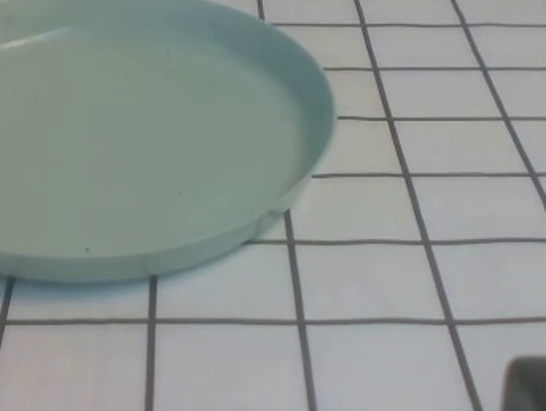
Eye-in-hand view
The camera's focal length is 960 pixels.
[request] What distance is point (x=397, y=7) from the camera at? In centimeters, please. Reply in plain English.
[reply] The estimated depth of point (x=397, y=7) from the camera is 50.3 cm.
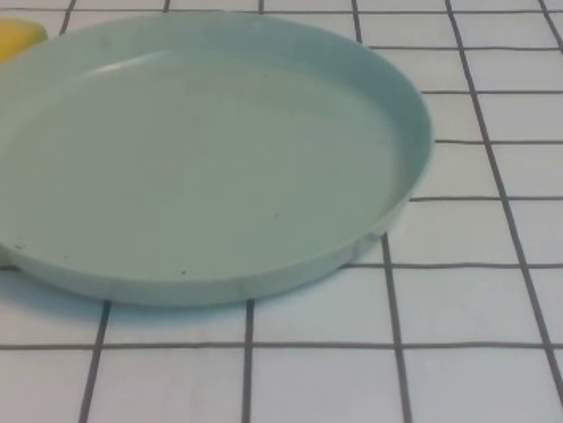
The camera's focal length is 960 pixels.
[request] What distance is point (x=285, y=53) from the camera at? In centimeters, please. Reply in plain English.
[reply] The estimated depth of point (x=285, y=53) from the camera is 45.0 cm.
